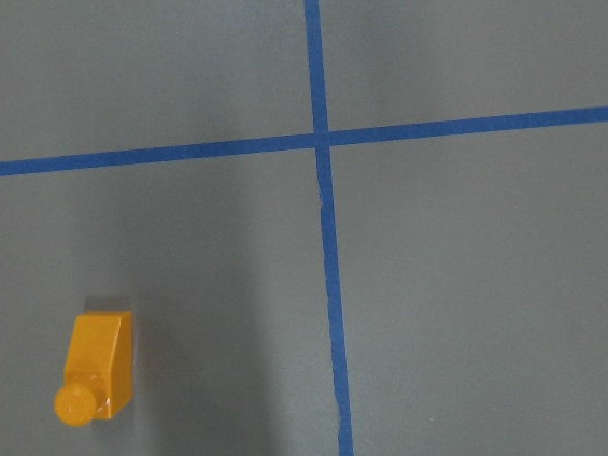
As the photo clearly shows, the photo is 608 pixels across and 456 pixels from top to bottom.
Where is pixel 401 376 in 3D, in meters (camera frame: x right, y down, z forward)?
(0.068, 0.104, 0.347)

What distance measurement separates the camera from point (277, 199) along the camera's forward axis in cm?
34.5

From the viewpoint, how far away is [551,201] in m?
0.339

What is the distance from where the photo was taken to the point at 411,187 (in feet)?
1.121

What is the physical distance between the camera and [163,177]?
347mm

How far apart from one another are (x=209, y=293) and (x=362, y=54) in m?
0.196

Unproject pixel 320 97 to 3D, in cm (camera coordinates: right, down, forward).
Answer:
(1.1, -8.9, 34.1)

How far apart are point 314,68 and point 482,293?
192 millimetres

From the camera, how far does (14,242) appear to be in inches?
13.85

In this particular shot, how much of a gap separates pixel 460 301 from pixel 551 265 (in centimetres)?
6.6

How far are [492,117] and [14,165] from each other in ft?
1.094

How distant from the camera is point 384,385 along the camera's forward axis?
34.8cm

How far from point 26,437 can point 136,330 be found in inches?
4.50

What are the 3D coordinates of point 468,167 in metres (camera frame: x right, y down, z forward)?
(0.112, -0.041, 0.340)

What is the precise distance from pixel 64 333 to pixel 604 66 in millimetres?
416

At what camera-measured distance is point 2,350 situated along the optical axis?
355 millimetres

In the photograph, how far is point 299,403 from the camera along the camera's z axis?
0.350 meters

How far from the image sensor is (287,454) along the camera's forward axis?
1.155 ft
